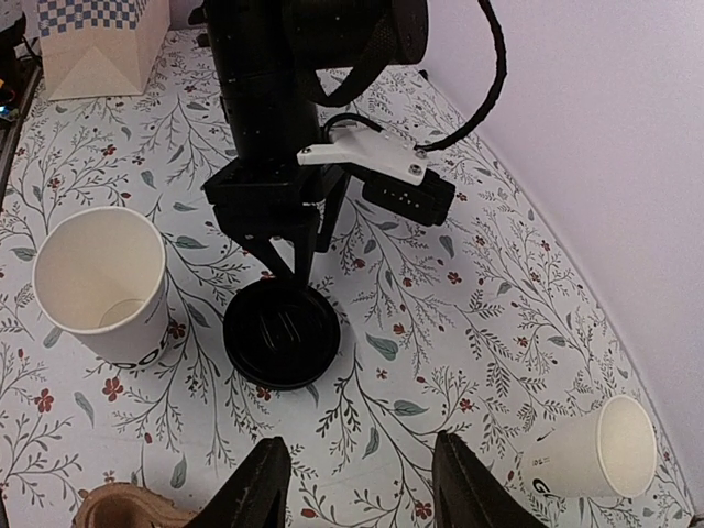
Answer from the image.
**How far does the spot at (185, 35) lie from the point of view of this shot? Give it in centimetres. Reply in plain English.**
The camera depth at the spot at (185, 35) is 55.5 centimeters.

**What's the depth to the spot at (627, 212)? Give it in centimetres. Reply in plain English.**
The distance between the lens and the spot at (627, 212) is 42.8 centimeters.

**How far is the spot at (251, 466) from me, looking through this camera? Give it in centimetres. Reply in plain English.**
The distance between the camera and the spot at (251, 466) comes out to 7.4 centimeters.

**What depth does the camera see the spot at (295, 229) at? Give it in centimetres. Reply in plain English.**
The distance from the camera to the spot at (295, 229) is 22.0 centimeters.

